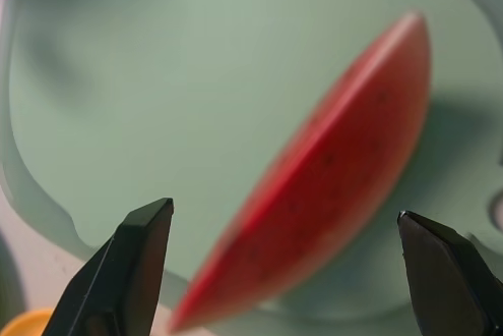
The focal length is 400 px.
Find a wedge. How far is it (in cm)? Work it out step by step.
Pixel: (333, 171)
Opposite edges: (222, 318), (429, 51)
Span in pixels = √((429 - 222)² + (318 - 51)²) = 338 px
Real span ≈ 11.9 cm
Distance from the camera = focal length · real span / span in pixels = 400 · 11.9 / 338 = 14.1 cm
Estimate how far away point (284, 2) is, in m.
0.196
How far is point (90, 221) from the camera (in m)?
0.269
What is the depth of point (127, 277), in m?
0.087
